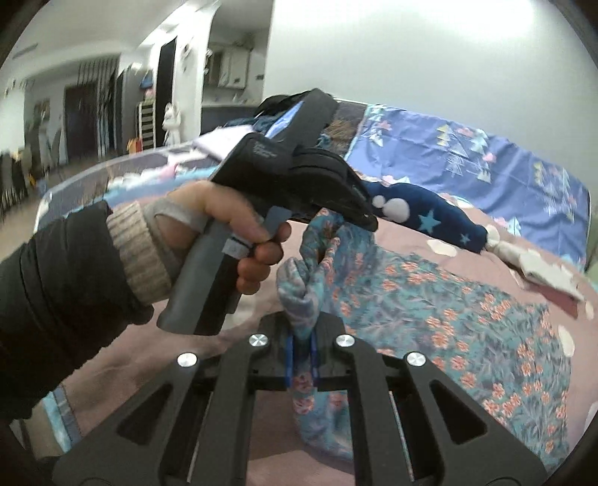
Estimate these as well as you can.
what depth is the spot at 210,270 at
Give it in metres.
0.132 m.
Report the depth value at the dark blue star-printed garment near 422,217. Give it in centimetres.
44.7 cm.
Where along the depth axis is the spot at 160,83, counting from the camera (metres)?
2.643 m.
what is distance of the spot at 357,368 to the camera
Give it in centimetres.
6.4 cm.
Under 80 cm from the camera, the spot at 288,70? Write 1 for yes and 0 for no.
0
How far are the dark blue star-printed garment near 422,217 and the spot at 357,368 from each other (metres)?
0.465 m.
